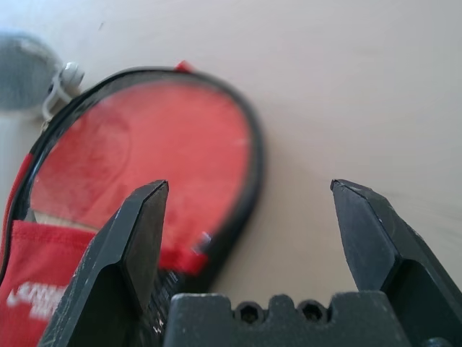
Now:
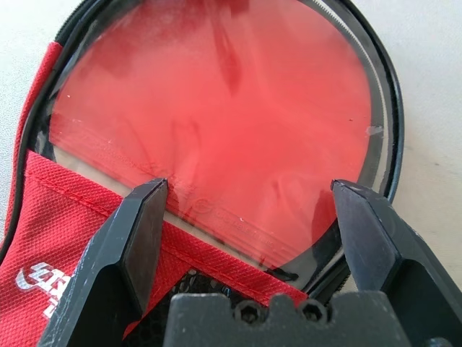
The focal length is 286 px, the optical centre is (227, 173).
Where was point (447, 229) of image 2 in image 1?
[326, 223]
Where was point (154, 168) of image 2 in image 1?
hidden
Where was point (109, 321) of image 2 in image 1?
on the gripper
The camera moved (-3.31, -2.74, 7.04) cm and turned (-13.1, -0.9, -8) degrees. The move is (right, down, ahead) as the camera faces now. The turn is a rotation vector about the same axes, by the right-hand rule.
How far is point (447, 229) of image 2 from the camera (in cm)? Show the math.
Match in image 1: (326, 223)
Lens distortion: small
With the camera's turn undone = (326, 223) rotated by (13.1, 0.9, 8) degrees = (326, 171)
Disparity in x = 326 - 447 = -121 px
Pixels from centre = 326 - 227 = 99 px
Depth = (focal length · move right - pixels from centre · move ahead) / disparity = (286 · (-3.31) - 99 · 7.04) / (-121) = (-946.66 - 696.96) / (-121) = -1643.62 / (-121) = 13.6 cm
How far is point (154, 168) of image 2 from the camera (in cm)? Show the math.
Match in image 1: hidden, so can't triangulate
Depth ≈ 13.7 cm
